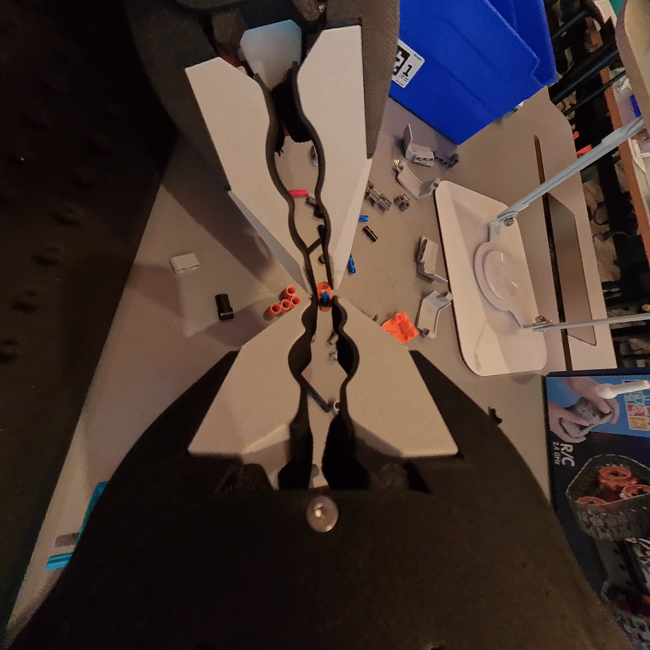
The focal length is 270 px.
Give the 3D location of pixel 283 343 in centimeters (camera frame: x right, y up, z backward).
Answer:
(-1.5, -0.7, -9.8)

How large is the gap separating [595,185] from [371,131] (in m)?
3.174

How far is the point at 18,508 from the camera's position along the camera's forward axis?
0.350 ft

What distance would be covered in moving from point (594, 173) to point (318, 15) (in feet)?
9.176

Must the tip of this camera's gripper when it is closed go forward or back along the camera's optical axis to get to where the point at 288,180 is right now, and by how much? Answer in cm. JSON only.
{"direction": "forward", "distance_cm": 6.7}

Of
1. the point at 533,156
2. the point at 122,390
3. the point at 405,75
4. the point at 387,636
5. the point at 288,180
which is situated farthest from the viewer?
the point at 533,156

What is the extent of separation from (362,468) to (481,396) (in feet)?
0.540

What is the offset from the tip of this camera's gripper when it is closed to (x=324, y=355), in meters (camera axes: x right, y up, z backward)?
(-0.001, -0.038, -0.051)

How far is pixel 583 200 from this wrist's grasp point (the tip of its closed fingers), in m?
0.692

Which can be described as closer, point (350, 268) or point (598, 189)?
point (350, 268)

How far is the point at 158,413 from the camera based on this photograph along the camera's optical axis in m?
0.148

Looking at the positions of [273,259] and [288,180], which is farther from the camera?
[288,180]

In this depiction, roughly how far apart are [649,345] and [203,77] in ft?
11.949

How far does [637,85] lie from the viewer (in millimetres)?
190

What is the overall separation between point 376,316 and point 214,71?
6.66 inches

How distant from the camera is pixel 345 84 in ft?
0.338

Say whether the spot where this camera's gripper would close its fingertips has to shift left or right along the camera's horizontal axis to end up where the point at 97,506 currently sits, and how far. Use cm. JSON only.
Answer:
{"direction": "left", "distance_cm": 4.5}

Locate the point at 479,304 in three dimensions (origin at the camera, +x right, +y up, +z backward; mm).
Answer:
(172, 22, -303)

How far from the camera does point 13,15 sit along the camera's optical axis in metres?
0.135

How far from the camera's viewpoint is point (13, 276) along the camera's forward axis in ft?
0.381

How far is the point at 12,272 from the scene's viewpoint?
11.6 centimetres

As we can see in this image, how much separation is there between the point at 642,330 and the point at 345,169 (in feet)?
6.843

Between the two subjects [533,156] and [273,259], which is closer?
[273,259]

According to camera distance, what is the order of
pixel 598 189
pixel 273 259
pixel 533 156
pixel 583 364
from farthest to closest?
pixel 598 189, pixel 533 156, pixel 583 364, pixel 273 259

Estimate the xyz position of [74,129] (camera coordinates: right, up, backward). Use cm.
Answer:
(-12.7, 9.9, -13.8)

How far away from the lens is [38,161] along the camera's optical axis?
128 mm

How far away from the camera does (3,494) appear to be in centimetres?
10.4
